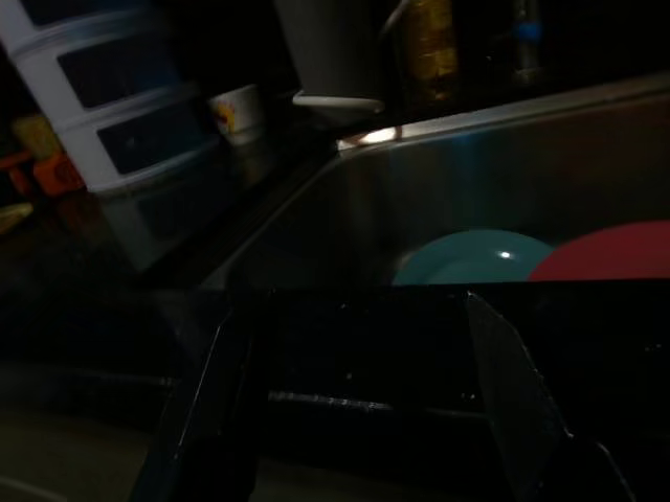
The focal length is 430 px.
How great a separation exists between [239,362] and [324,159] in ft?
1.634

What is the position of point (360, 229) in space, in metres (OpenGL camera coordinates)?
(0.032, 0.017, -0.559)

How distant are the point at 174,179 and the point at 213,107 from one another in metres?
0.144

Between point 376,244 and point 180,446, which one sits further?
point 376,244

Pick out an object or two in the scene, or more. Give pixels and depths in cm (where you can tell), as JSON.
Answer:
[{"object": "pink plate", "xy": [608, 252]}, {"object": "teal plate", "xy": [475, 258], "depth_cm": 52.6}]

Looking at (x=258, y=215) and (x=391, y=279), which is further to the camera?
(x=391, y=279)

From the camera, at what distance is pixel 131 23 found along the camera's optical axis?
0.573 m

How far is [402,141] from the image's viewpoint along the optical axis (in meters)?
0.545

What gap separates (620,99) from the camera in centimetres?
44.5

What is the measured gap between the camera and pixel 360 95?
0.552 meters

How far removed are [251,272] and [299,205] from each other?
118mm

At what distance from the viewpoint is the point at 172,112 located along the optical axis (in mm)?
633

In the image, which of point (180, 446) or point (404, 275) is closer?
point (180, 446)

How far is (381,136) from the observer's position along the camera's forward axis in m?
0.560

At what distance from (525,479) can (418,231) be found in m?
0.516

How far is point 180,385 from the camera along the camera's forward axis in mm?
69

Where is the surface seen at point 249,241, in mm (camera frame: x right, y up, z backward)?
(-79, 2, -393)

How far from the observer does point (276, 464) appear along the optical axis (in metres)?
0.107
